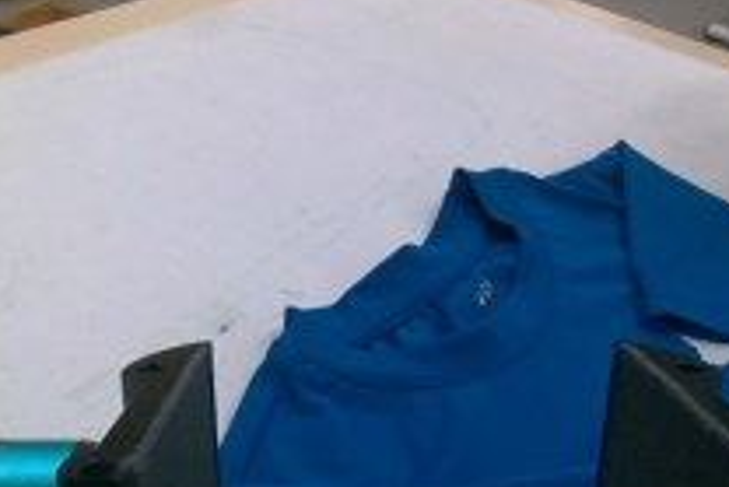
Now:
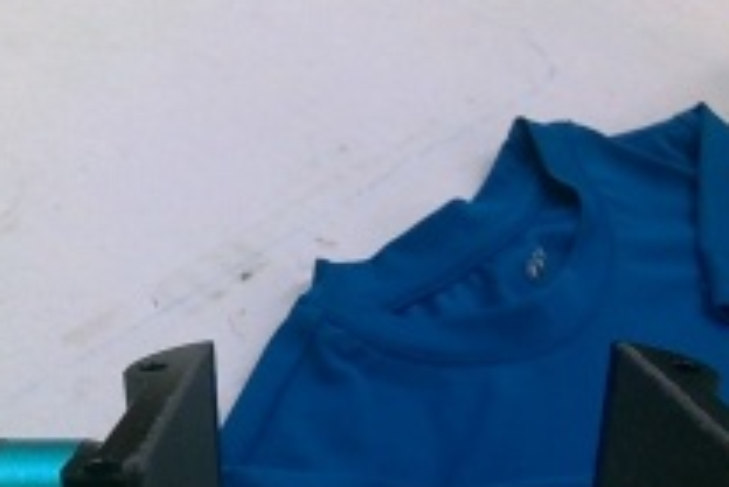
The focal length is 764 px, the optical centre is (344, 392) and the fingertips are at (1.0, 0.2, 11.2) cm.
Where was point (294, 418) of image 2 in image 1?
[277, 445]
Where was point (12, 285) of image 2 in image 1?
[15, 355]
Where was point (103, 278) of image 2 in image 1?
[96, 341]
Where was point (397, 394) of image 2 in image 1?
[368, 418]
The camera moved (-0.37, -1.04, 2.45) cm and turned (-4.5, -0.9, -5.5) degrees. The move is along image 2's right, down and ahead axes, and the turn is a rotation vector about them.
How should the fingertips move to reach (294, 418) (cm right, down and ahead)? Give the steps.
Same point in image 1: (277, 445)
Lens distortion: small
With the camera's turn undone = (277, 445) rotated by (4.5, 0.9, 5.5) degrees = (287, 379)
Disparity in y = 379 - 418 = -39 px
Pixels from centre = 379 - 392 = -13 px
Depth = (focal length * move down - pixels from centre * move ahead) / disparity = (764 * (-1.04) - (-13) * 2.45) / (-39) = (-794.56 - (-31.85)) / (-39) = -762.71 / (-39) = 19.6 cm
Right of the camera = (x - centre x) * depth / focal length = (294 - 344) * 19.6 / 764 = -1.3 cm
Down from the camera = (y - centre y) * depth / focal length = (418 - 392) * 19.6 / 764 = 0.7 cm
Offset = (right, down, depth) - fingertips = (-1.3, 0.7, 19.6) - (1.0, 0.2, 11.2) = (-2.3, 0.5, 8.4) cm
If I closed now, would that point be between the fingertips? no
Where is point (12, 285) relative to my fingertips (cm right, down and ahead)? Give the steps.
Same point in image 1: (15, 355)
Lens distortion: small
With the camera's turn undone = (15, 355) rotated by (4.5, 0.9, 5.5) degrees = (34, 264)
Disparity in x = 34 - 12 = 22 px
Pixels from centre = 34 - 344 = -310 px
Depth = (focal length * move right - pixels from centre * move ahead) / disparity = (764 * (-0.37) - (-310) * 2.45) / 22 = (-282.68 - (-759.5)) / 22 = 476.82 / 22 = 21.7 cm
Right of the camera = (x - centre x) * depth / focal length = (12 - 344) * 21.7 / 764 = -9.4 cm
Down from the camera = (y - centre y) * depth / focal length = (285 - 392) * 21.7 / 764 = -3.0 cm
Offset = (right, down, depth) - fingertips = (-9.4, -3.0, 21.7) - (1.0, 0.2, 11.2) = (-10.4, -3.2, 10.5) cm
If I closed now, would that point be between the fingertips? no
